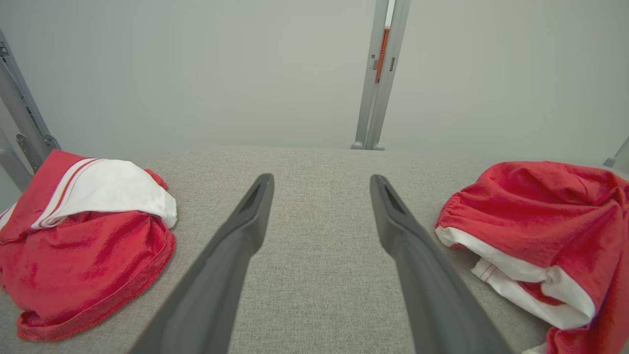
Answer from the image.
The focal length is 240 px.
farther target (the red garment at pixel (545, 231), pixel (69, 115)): pixel (69, 115)
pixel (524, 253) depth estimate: 7.8 inches
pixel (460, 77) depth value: 25.9 inches
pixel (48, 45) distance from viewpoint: 23.1 inches
